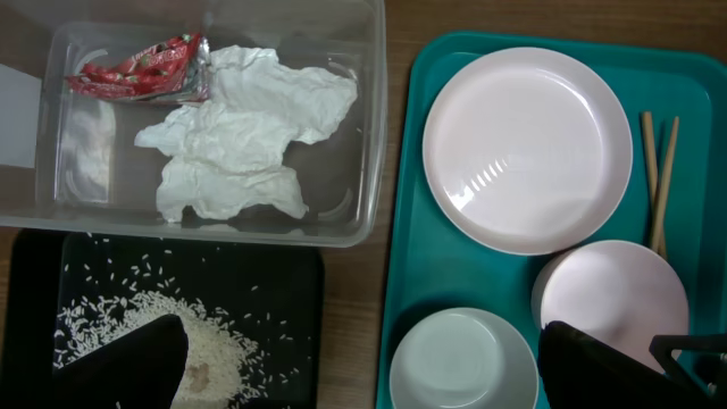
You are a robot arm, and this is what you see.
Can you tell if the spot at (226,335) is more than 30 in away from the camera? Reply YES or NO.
NO.
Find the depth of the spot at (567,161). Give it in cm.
34.5 cm.
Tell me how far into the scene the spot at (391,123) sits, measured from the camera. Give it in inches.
13.8 in.
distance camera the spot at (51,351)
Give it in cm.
34.3 cm.
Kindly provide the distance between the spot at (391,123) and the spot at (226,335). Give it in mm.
253 mm.
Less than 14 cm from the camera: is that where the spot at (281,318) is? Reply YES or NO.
NO.
